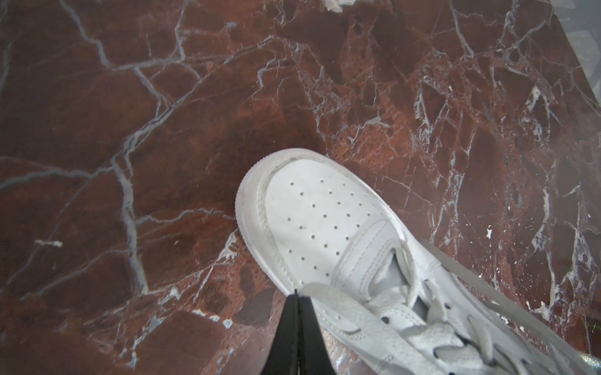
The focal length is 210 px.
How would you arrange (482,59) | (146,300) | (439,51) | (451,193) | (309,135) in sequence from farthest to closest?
(482,59)
(439,51)
(451,193)
(309,135)
(146,300)

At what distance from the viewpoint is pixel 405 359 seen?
3.71 inches

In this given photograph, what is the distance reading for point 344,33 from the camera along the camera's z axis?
208 mm

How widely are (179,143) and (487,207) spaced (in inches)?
13.00

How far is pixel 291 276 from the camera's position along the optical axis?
0.377 feet

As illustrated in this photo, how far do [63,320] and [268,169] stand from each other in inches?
5.53

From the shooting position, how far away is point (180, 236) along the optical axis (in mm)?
142

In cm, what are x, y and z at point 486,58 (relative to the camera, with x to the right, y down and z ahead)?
(25.4, -16.3, 28.5)

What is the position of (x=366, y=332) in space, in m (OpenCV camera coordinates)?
(0.031, 0.063, 0.097)

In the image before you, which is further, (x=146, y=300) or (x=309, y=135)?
(x=309, y=135)

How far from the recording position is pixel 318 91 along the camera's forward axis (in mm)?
191

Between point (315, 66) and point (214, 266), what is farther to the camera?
point (315, 66)

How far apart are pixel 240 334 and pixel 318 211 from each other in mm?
104

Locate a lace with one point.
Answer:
[344, 312]

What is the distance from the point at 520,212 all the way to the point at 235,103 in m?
0.36

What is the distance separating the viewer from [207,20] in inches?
6.49

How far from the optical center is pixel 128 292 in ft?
0.42

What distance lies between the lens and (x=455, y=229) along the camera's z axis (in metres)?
0.23
